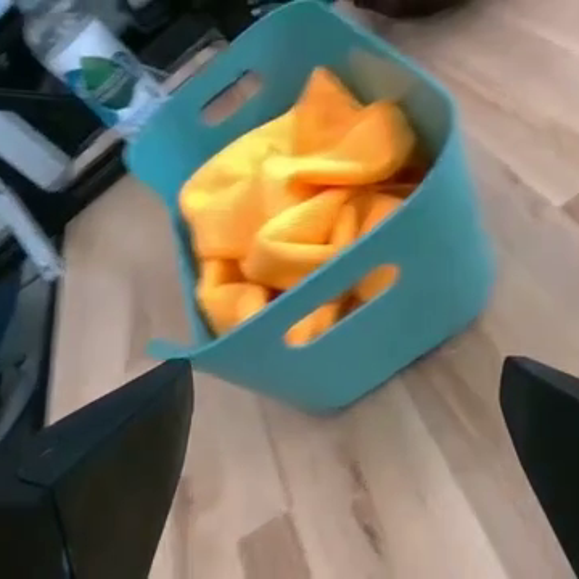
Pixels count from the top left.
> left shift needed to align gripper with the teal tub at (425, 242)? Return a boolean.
false
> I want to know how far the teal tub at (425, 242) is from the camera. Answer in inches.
Maybe 9.0 inches.
